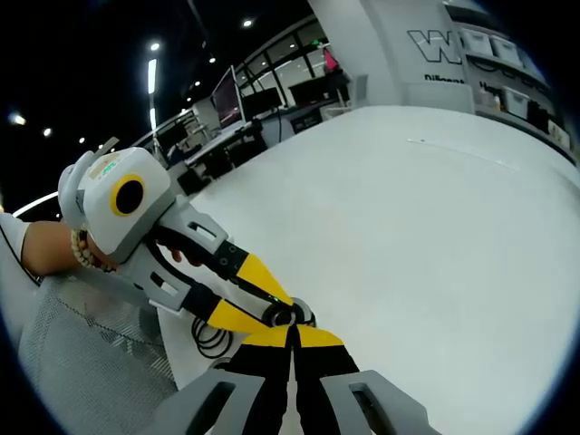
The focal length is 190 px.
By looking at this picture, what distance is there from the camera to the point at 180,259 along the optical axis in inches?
7.23

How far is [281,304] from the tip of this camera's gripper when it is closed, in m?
0.018

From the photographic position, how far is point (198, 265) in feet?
0.546

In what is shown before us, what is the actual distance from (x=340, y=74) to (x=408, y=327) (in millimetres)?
2426

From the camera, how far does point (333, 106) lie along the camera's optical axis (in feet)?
5.813

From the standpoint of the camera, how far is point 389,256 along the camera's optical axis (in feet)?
0.539

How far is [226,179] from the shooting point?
0.518 metres

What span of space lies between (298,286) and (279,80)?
416.9cm

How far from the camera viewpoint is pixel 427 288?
0.126 metres

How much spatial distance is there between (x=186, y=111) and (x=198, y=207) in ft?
17.457

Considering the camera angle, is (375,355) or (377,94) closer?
(375,355)

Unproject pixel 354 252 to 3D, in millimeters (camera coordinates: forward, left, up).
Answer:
(184, -62, -23)

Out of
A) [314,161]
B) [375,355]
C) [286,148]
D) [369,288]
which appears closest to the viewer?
[375,355]

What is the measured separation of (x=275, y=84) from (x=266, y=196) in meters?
4.033

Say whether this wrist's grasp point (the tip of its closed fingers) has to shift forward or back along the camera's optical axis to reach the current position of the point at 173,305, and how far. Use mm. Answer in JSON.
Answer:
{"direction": "back", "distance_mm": 20}

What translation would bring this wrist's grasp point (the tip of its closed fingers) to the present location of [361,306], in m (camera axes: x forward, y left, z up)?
(0.015, -0.052, -0.001)

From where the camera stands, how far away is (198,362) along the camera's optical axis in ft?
0.450

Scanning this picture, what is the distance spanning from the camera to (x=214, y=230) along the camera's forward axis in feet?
0.461

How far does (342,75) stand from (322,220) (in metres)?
2.291

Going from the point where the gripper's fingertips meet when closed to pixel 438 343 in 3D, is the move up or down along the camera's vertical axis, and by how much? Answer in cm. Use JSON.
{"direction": "down", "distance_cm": 2.1}

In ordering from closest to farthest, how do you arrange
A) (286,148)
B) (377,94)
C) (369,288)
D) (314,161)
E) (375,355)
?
(375,355) < (369,288) < (314,161) < (286,148) < (377,94)

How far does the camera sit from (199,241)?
0.133 metres

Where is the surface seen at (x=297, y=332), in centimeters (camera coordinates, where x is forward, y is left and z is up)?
(9.4, -0.3, -5.6)

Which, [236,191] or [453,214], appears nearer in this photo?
[453,214]

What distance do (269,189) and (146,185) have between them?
268 millimetres

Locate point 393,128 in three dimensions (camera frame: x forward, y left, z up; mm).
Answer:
(435, -288, 288)
